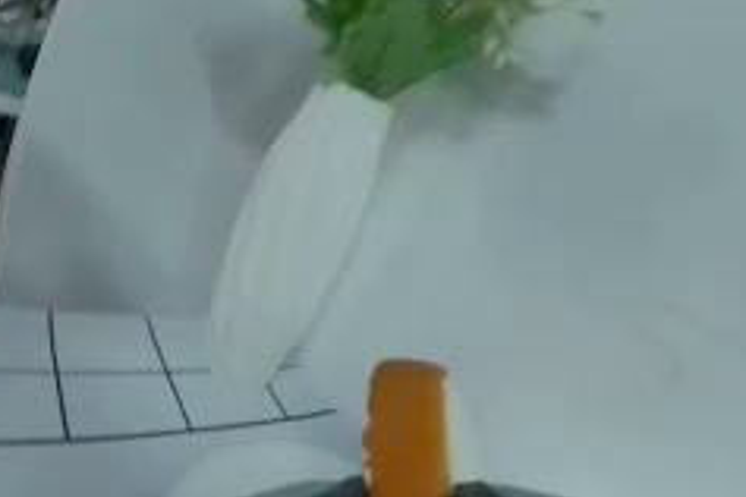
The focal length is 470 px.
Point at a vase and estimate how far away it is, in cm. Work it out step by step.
Location: (297, 224)
Opposite edges: (240, 211), (344, 256)
Size in pixels = √((344 − 240)² + (256 − 211)²) = 113 px
Physical size ≈ 6.9 cm
Distance from the camera = focal length × physical size / size in pixels = 470 × 6.9 / 113 = 28.7 cm
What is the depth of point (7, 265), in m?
0.432
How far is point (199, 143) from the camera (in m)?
0.508
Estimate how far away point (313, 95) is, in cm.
26.8
